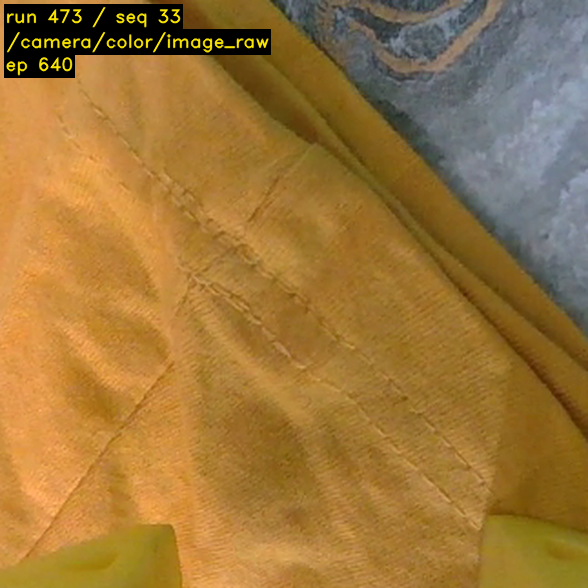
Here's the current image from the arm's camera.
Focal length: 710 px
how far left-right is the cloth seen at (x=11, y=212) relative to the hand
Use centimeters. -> Left 5.6 centimeters.
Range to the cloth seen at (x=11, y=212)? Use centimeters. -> 12.5 centimeters.
